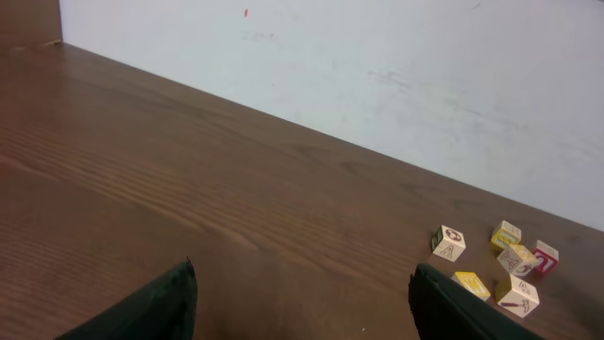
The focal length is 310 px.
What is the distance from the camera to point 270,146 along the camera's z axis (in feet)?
1.649

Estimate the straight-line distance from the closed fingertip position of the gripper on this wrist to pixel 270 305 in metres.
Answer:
0.198

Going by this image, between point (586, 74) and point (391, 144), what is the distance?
1.073 ft

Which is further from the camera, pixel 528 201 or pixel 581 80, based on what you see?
pixel 528 201

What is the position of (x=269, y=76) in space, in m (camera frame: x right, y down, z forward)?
(-0.065, -0.175, 0.570)

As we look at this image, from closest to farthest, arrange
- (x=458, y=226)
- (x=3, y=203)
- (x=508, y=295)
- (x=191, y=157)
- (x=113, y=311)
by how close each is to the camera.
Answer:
(x=113, y=311) → (x=3, y=203) → (x=508, y=295) → (x=191, y=157) → (x=458, y=226)

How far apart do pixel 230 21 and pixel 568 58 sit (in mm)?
562

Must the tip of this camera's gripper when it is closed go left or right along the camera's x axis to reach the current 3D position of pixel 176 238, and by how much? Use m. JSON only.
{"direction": "left", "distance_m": 0.124}

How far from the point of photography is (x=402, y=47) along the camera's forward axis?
0.515 m

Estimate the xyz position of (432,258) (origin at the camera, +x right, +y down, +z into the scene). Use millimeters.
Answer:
(165, 113, 393)

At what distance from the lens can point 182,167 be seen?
1.282 ft

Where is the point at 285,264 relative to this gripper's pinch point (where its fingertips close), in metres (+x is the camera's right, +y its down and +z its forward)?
(-0.018, 0.063, 0.219)

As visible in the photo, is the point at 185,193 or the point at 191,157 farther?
the point at 191,157

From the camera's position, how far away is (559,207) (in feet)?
2.014

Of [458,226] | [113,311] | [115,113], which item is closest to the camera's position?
[113,311]

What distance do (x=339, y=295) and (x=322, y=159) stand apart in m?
0.261

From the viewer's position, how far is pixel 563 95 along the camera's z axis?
1.690 feet

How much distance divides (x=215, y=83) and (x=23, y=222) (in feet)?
1.305

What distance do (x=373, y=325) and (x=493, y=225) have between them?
1.127 feet

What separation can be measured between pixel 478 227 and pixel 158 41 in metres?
0.650

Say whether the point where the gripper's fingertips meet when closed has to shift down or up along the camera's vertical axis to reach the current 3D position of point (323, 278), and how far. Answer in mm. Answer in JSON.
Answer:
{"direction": "down", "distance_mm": 76}

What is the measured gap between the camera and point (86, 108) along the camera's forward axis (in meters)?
0.435

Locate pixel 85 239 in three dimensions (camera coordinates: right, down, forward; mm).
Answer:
(-194, 61, 268)

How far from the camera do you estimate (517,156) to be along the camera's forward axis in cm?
57.5

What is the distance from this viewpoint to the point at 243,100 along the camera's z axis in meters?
0.599

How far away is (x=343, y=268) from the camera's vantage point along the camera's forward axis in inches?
13.11
